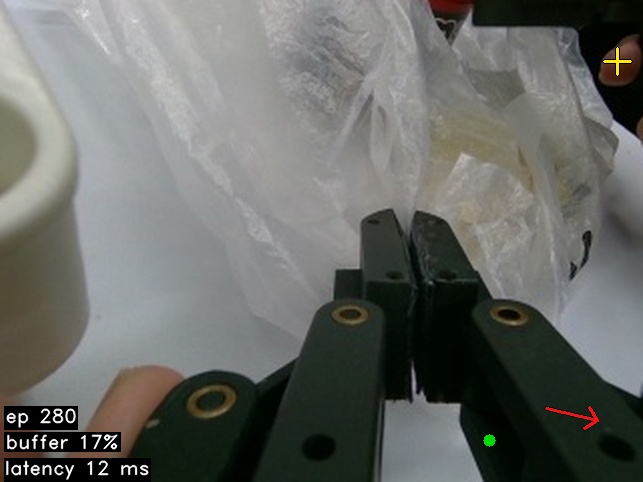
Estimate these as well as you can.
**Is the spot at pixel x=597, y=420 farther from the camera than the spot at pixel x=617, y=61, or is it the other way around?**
the spot at pixel x=617, y=61

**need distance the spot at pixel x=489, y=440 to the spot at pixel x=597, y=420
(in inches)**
0.9 inches

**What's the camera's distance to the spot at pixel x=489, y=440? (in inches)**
2.6 inches

